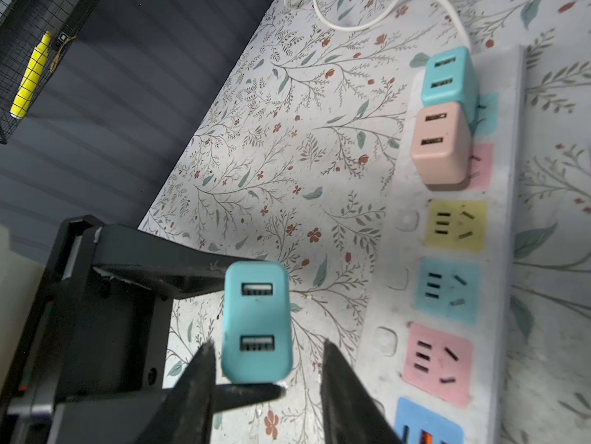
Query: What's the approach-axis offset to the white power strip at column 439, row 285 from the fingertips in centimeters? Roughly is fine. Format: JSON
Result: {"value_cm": 7}
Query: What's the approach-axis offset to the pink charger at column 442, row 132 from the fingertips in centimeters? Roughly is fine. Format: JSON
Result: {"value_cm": 11}
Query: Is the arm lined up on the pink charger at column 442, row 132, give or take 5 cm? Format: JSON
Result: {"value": false}
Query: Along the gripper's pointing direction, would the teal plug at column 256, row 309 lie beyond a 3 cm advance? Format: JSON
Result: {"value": false}
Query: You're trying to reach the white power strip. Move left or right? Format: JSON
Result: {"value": "right"}
